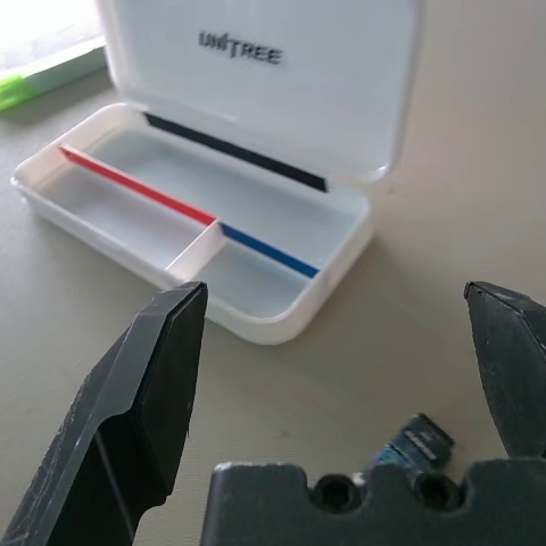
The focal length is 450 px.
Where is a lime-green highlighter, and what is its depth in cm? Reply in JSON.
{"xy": [5, 90], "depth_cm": 33.7}
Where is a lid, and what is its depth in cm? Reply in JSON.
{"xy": [338, 63], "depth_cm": 18.5}
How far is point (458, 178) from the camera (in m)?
0.238
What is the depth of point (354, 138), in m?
0.202
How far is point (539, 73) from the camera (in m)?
0.289
